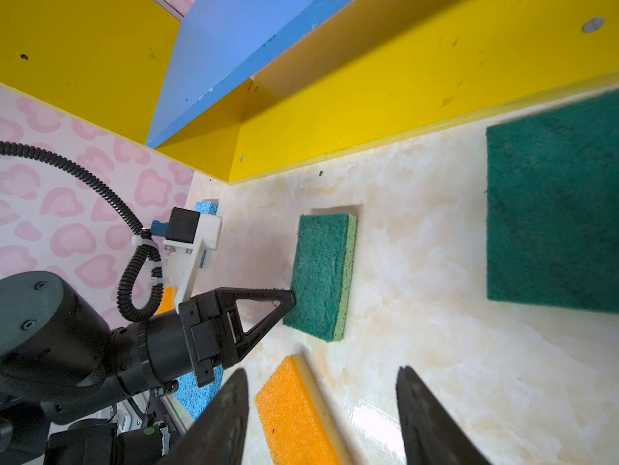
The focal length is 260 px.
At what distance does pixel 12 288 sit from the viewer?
172 mm

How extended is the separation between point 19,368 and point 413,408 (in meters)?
0.212

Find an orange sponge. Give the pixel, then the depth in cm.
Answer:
(293, 414), 24.3 cm

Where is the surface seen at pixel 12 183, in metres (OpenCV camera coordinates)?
(-0.559, -0.087, 0.518)

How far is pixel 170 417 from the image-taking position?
1.443ft

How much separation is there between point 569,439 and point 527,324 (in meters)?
0.056

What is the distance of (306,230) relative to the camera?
291mm

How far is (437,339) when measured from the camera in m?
0.191

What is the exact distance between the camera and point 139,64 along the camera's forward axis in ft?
1.257

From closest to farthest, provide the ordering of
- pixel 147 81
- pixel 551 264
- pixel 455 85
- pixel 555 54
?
1. pixel 551 264
2. pixel 555 54
3. pixel 455 85
4. pixel 147 81

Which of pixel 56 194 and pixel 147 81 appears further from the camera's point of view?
pixel 56 194

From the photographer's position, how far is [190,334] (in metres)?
0.210

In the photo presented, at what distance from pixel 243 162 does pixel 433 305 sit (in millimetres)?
367

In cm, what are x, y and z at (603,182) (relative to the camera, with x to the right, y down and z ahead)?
(15.9, -2.5, 13.3)

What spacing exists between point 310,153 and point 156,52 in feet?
0.937

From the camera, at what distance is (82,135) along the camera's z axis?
22.74 inches

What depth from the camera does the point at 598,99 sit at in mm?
142
